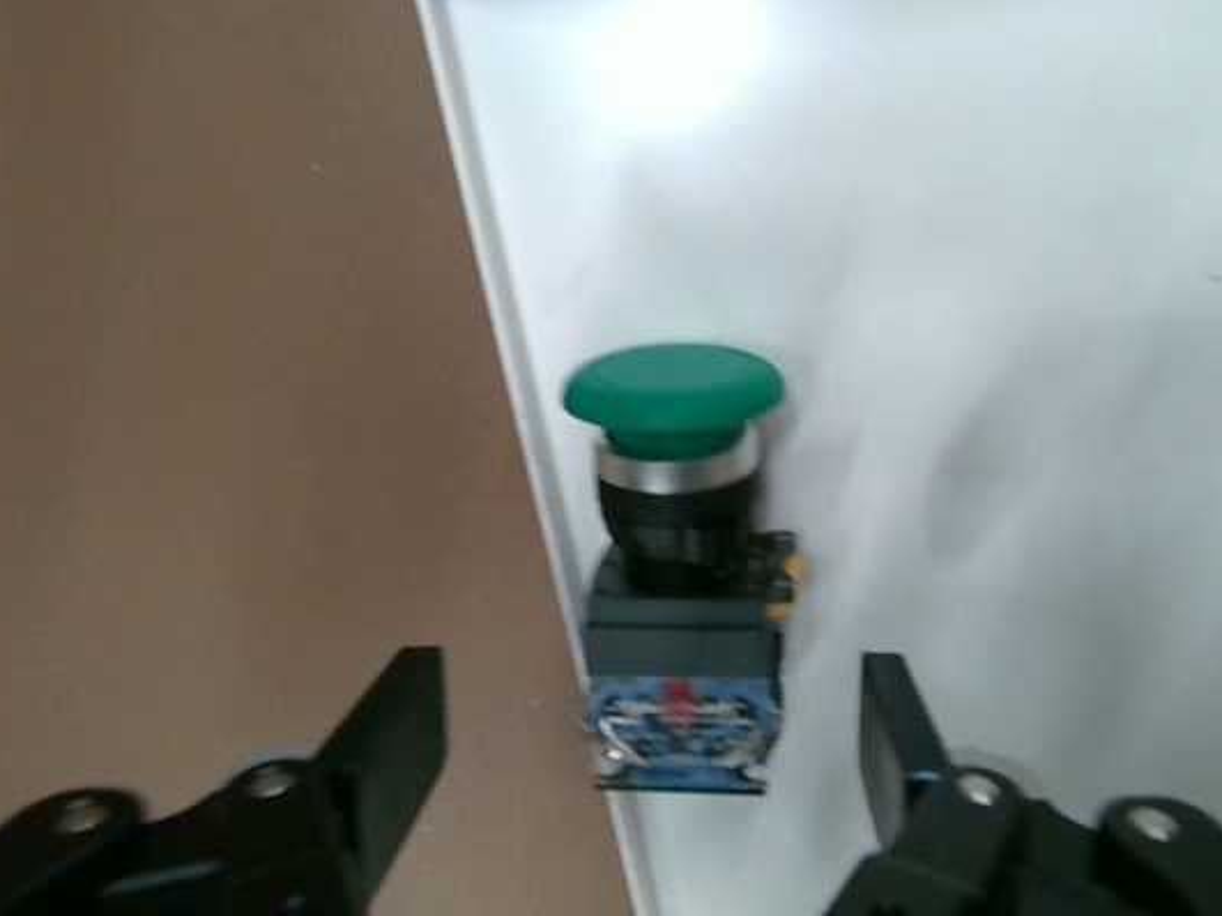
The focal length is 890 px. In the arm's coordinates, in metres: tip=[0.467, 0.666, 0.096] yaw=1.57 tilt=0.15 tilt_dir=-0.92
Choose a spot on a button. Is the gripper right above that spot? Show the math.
Button: pixel (680, 560)
Spot straight below the gripper: (695, 573)
Error right in the picture ~ -0.004 m
Error up in the picture ~ 0.003 m
Picture right, in the arm's axes = (cos(yaw), sin(yaw)) = (cos(1.57), sin(1.57)) = (0.001, 1.000)
Picture up, in the arm's axes = (-sin(yaw), cos(yaw)) = (-1.000, 0.001)
Move = error right * picture right + error up * picture up = -0.004 * (0.001, 1.000) + 0.003 * (-1.000, 0.001) = (-0.003, -0.004) m
New position = tip + move = (0.467, 0.666) + (-0.003, -0.004) = (0.464, 0.662) m
Length of the move = sqrt((-0.003)**2 + (-0.004)**2) = 0.005 m
Lined up (within 0.02 m)? 0.005 < 0.02, so yes
